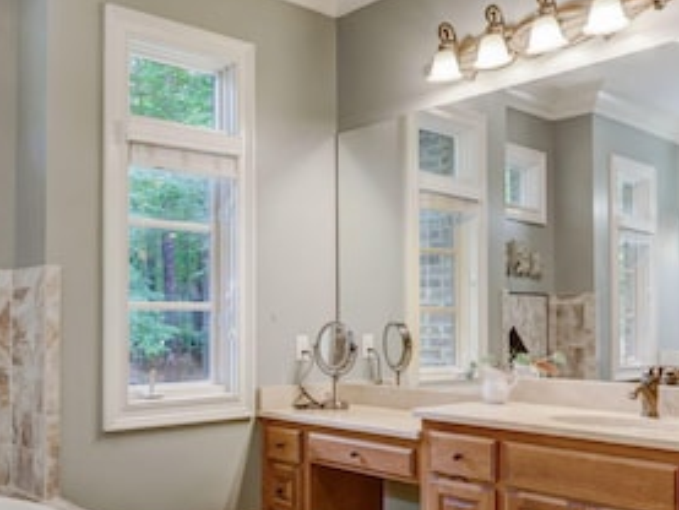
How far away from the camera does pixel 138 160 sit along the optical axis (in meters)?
3.06

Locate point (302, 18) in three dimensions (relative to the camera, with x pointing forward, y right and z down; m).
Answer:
(3.82, -0.21, -1.12)

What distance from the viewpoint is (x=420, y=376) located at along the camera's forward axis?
3.55 meters

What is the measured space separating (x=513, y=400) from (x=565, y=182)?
2.89 feet

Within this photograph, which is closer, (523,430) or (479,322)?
(523,430)

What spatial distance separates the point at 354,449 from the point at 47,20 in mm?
2083

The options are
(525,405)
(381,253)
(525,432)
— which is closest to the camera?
(525,432)

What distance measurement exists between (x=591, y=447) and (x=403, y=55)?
78.5 inches

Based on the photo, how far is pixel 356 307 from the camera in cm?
378

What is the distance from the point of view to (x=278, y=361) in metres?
3.55

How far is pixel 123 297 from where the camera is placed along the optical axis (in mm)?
2914

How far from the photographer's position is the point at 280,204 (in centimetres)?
363

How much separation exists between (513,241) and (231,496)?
5.33ft

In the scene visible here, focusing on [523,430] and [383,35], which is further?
[383,35]

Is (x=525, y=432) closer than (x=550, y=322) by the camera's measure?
Yes

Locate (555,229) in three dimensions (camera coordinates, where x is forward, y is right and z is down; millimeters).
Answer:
(3237, 805, -77)

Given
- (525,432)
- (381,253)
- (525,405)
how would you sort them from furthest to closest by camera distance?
(381,253) → (525,405) → (525,432)

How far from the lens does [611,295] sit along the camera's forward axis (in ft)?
9.99

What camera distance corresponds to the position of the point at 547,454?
2.54 m

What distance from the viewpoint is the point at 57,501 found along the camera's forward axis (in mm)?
2551

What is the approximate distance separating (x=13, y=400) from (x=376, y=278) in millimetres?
1807

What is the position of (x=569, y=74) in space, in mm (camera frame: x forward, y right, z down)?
(3198, 816, -649)

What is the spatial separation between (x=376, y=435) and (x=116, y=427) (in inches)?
41.0
